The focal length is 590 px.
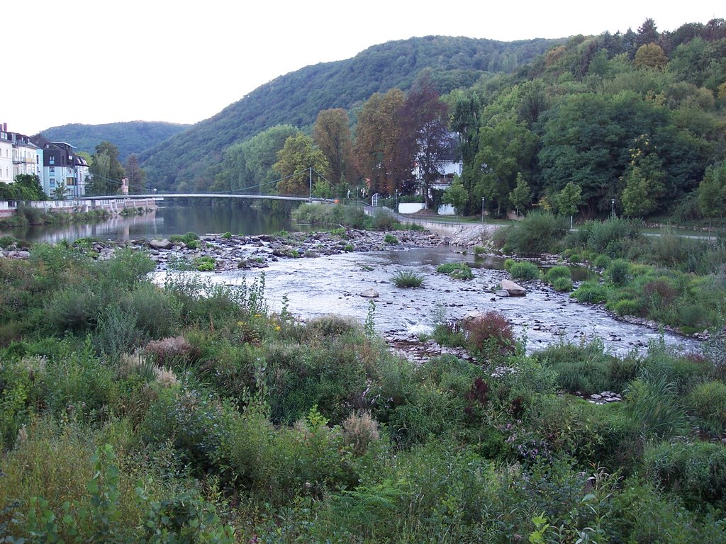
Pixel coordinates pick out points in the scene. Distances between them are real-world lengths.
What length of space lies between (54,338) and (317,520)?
21.1 feet

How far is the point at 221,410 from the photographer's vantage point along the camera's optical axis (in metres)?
6.06

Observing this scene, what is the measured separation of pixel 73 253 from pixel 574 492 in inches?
509

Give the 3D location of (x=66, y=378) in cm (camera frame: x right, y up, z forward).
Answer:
(-325, -117, 646)

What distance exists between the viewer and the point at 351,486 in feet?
17.2

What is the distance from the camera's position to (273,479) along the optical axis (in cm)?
498

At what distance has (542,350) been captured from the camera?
10.9 metres

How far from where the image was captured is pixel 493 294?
758 inches

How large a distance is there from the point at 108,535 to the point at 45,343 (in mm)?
6527

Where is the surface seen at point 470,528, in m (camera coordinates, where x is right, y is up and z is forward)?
(0.76, -1.81, 4.18)

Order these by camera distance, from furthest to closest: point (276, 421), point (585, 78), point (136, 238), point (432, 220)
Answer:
point (585, 78)
point (432, 220)
point (136, 238)
point (276, 421)

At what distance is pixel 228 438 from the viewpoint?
17.7 ft

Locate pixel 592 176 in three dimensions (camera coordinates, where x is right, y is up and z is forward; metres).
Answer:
(16.92, 7.09, 43.56)

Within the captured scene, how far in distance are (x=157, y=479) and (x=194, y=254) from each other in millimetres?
25769

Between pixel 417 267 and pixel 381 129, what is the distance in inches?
1501

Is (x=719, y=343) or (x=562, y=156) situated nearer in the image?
(x=719, y=343)

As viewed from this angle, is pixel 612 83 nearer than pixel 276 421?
No

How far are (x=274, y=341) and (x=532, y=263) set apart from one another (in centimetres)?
2019

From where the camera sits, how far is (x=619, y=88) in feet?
177

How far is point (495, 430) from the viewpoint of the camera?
23.2ft

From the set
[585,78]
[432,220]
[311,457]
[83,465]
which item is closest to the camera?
[83,465]

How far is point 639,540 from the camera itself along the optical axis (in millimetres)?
4254

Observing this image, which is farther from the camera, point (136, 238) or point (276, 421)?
point (136, 238)
